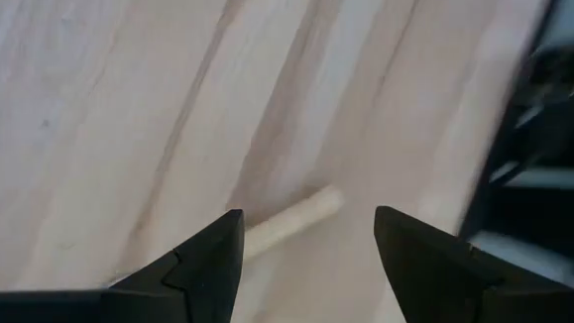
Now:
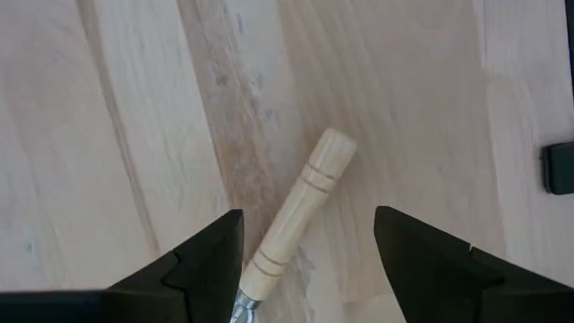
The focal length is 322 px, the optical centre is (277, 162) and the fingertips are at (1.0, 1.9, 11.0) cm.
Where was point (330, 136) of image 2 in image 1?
[332, 190]
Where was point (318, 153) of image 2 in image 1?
[318, 197]
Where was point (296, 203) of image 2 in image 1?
[286, 222]
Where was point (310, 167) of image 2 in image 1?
[308, 205]
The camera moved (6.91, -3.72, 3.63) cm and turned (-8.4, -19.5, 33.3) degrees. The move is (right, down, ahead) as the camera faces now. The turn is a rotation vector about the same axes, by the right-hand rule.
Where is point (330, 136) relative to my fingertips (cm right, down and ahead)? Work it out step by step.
Match in image 1: (332, 190)
Lens distortion: small
With the camera's turn undone = (332, 190) rotated by (8.4, 19.5, -33.3) degrees = (444, 72)
Parallax in x = 444 - 330 = 114 px
Pixels from centre = 444 - 277 = 167 px
Depth = (focal length × move right - pixels from centre × move ahead) / parallax = (322 × 6.91 - 167 × 3.63) / 114 = (2225.02 - 606.21) / 114 = 1618.81 / 114 = 14.2 cm
Right of the camera = (x - centre x) × depth / focal length = (330 - 277) × 14.2 / 322 = 2.3 cm
Down from the camera = (y - centre y) × depth / focal length = (136 - 162) × 14.2 / 322 = -1.1 cm
Offset = (right, down, depth) - fingertips = (2.3, -1.1, 14.2) - (1.0, 1.9, 11.0) = (1.3, -3.0, 3.2) cm
Between the fingers? no
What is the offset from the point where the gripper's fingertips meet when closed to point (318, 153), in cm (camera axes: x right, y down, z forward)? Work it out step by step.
Match in image 1: (318, 197)
Lens distortion: small
With the camera's turn undone = (318, 197) rotated by (8.4, 19.5, -33.3) degrees = (433, 88)
Parallax in x = 433 - 318 = 115 px
Pixels from centre = 433 - 277 = 156 px
Depth = (focal length × move right - pixels from centre × move ahead) / parallax = (322 × 6.91 - 156 × 3.63) / 115 = (2225.02 - 566.28) / 115 = 1658.74 / 115 = 14.4 cm
Right of the camera = (x - centre x) × depth / focal length = (318 - 277) × 14.4 / 322 = 1.8 cm
Down from the camera = (y - centre y) × depth / focal length = (153 - 162) × 14.4 / 322 = -0.4 cm
Offset = (right, down, depth) - fingertips = (1.8, -0.4, 14.4) - (1.0, 1.9, 11.0) = (0.8, -2.3, 3.4) cm
Between the fingers? no
